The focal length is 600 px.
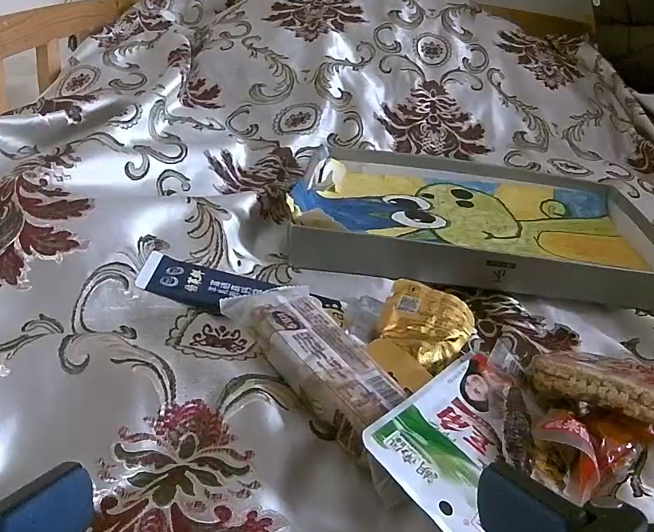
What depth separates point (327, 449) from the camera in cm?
28.6

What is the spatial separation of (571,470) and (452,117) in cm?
63.7

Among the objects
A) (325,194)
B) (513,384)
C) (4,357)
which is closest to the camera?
(4,357)

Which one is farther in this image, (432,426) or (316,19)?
(316,19)

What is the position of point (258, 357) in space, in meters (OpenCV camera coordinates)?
(-0.039, 0.052, 0.337)

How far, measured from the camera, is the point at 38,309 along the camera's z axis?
0.34 m

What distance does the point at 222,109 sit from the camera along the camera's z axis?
0.79 meters

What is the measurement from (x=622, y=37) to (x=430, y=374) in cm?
97.9

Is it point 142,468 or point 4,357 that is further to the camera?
point 4,357

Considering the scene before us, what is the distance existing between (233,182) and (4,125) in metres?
0.24

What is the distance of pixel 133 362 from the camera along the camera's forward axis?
29.9 centimetres

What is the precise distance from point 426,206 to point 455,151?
21.1cm

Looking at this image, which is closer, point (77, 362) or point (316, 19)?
point (77, 362)

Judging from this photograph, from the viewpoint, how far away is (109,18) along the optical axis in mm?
1012

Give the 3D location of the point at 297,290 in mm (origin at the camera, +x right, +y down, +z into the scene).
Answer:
(-18, 14, 361)

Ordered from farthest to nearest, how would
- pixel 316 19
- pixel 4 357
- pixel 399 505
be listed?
1. pixel 316 19
2. pixel 4 357
3. pixel 399 505

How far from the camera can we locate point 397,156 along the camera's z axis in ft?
2.23

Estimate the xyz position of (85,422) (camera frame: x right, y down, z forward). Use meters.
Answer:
(-0.119, 0.076, 0.270)

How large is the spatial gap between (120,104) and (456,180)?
387 millimetres

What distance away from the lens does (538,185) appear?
0.68 metres

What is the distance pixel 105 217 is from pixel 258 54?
20.75 inches

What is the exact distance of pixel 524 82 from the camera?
88.1 centimetres

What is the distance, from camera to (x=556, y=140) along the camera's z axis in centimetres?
82.6
